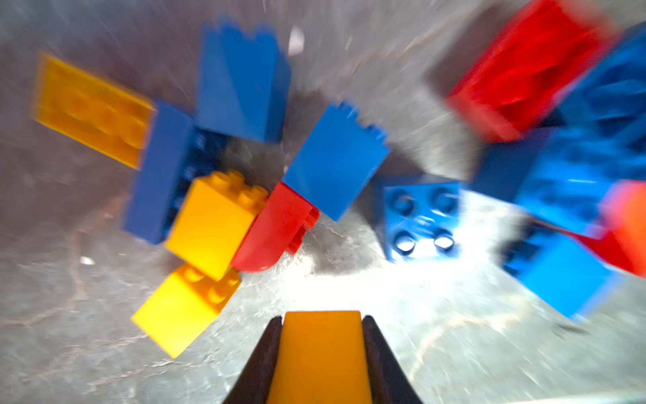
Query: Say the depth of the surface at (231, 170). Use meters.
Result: Roughly 0.130 meters
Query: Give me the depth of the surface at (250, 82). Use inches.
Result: Roughly 3.8 inches
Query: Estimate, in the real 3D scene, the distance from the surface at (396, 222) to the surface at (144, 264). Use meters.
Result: Roughly 0.165 meters
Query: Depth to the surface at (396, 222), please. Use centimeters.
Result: Roughly 9.5 centimeters
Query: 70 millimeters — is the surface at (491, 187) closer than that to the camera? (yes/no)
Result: No
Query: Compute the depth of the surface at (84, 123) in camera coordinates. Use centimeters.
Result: Roughly 11.6 centimeters
